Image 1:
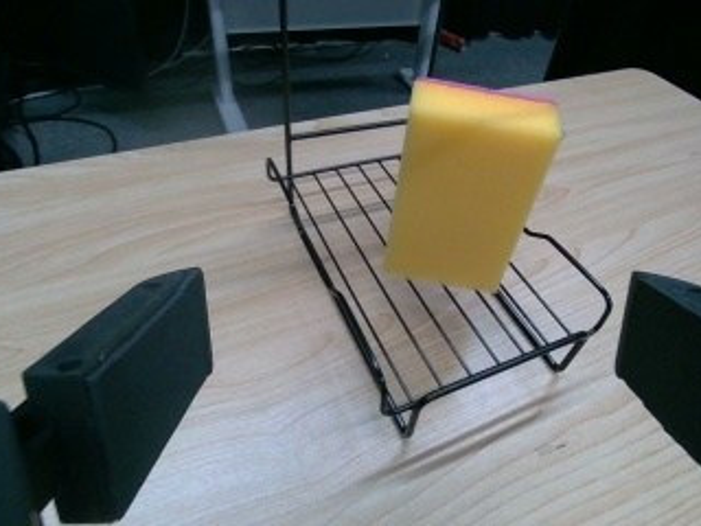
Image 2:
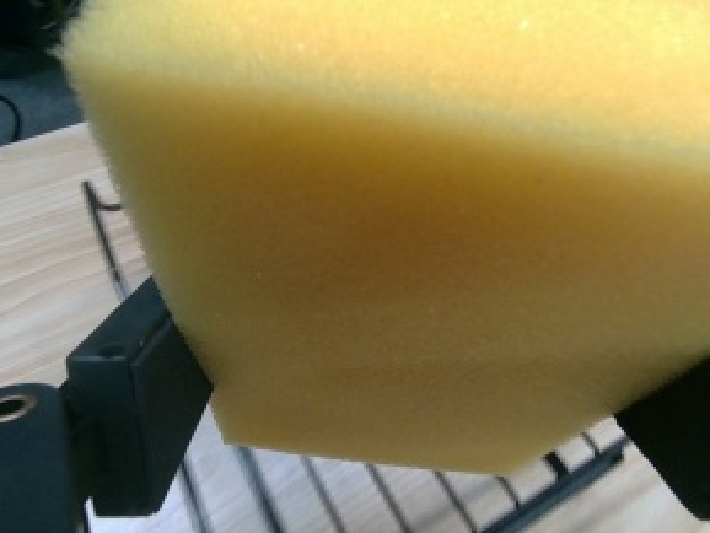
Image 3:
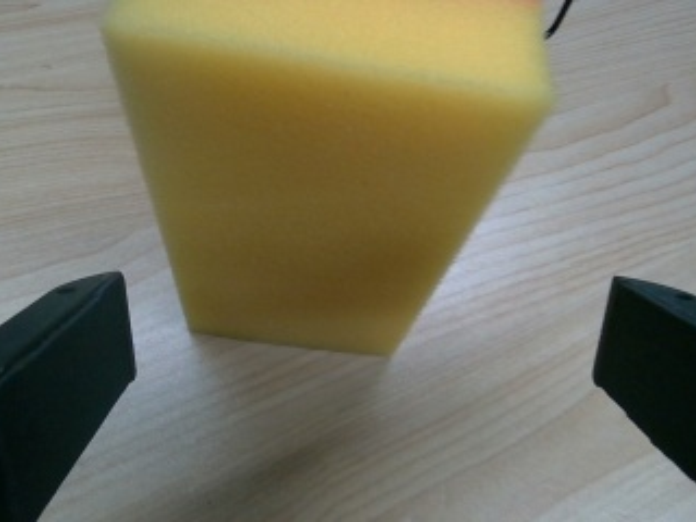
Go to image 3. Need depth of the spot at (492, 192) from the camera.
9.2 cm
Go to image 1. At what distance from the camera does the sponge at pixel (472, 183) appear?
22.8 cm
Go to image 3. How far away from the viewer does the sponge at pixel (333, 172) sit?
8.8 cm
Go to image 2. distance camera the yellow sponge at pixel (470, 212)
4.1 cm
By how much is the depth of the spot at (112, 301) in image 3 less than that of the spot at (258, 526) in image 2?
11.2 cm
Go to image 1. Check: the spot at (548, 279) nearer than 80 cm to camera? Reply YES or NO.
YES
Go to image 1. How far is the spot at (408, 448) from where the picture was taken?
25.0 cm
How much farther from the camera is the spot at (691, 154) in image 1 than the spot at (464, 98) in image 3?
39.2 cm
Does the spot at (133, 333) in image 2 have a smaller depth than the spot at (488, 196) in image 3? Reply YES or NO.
YES
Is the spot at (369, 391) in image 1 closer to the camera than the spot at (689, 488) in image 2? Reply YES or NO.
NO
